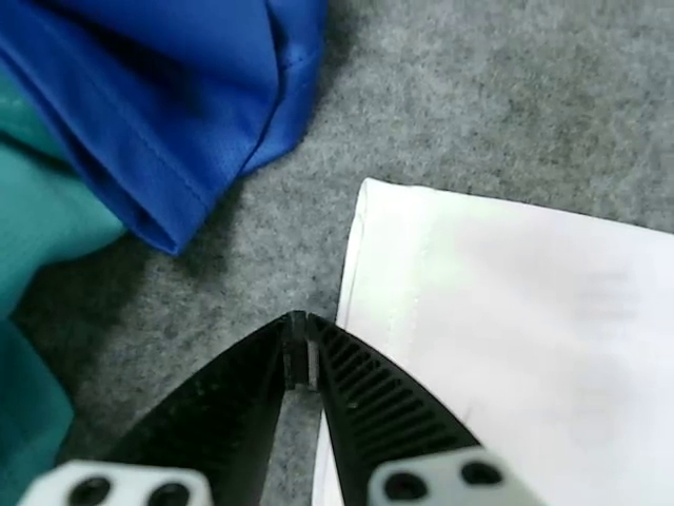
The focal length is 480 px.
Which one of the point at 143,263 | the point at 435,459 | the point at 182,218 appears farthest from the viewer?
the point at 143,263

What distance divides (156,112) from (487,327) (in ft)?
0.34

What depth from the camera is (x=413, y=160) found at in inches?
5.41

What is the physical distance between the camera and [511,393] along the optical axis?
0.453 feet

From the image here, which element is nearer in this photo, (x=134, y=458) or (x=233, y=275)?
(x=134, y=458)

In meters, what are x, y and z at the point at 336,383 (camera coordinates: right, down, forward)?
(0.003, 0.028, 0.100)

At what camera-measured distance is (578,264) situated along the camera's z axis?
0.14 meters

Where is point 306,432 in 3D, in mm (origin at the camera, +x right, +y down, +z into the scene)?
(-5, 53, 137)

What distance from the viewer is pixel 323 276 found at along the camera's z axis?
5.38 inches

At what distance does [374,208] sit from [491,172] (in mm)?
36

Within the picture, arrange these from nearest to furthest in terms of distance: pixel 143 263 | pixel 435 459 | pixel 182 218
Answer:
pixel 435 459 → pixel 182 218 → pixel 143 263

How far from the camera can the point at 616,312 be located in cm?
13.8

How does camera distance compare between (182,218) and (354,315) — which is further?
(354,315)

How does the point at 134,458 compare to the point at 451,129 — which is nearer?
the point at 134,458

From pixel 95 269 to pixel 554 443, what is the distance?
0.457 feet

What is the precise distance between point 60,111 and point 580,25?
0.14 m

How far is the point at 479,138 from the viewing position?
0.14 metres

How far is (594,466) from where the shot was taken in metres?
0.14

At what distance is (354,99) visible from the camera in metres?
0.14

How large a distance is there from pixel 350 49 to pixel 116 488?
119 mm

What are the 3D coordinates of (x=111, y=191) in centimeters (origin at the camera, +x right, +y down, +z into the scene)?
(-4.7, -1.2, 10.5)

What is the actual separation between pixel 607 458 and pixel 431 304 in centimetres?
6.9

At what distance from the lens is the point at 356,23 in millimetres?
136
